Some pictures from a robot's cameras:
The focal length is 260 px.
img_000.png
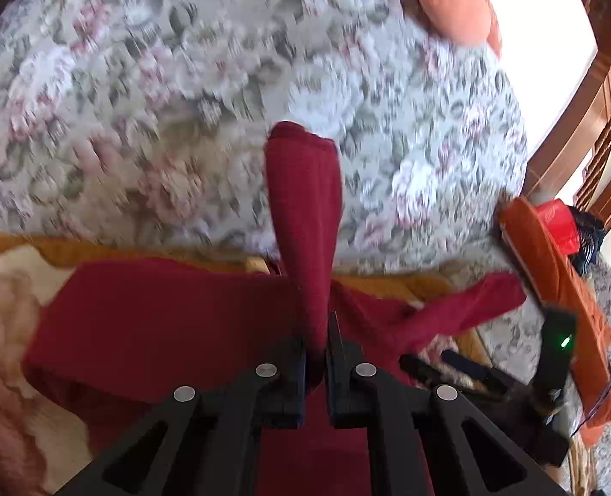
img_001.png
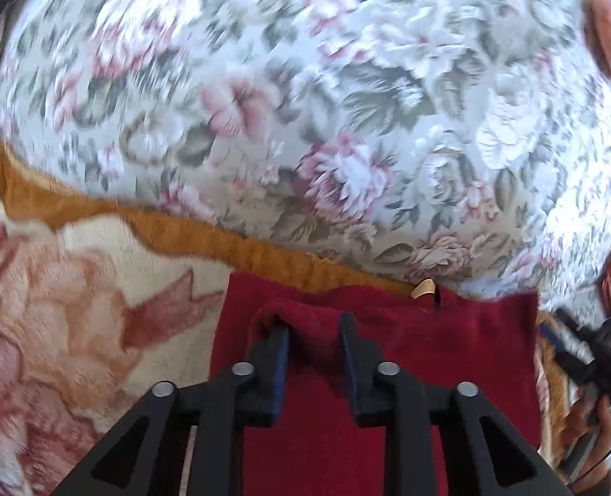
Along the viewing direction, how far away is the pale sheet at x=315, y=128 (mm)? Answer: 198 millimeters
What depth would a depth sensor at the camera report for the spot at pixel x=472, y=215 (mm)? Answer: 246 millimeters
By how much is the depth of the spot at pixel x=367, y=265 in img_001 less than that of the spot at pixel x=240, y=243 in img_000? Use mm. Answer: 57 millimeters
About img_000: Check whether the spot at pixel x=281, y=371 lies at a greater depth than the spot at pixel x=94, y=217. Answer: no
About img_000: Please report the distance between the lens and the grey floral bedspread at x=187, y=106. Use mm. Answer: 246 millimeters
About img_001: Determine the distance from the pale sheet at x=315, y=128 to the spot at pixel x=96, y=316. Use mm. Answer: 233 millimeters
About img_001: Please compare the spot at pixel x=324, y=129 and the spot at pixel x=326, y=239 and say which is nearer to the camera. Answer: the spot at pixel x=324, y=129
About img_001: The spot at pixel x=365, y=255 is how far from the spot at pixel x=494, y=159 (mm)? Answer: 184 millimeters
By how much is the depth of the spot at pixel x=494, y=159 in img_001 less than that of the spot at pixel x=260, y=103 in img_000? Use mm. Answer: 61 millimeters
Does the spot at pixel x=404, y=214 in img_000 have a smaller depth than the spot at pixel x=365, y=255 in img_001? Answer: no
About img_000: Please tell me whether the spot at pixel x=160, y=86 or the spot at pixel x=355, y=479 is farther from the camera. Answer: the spot at pixel x=160, y=86
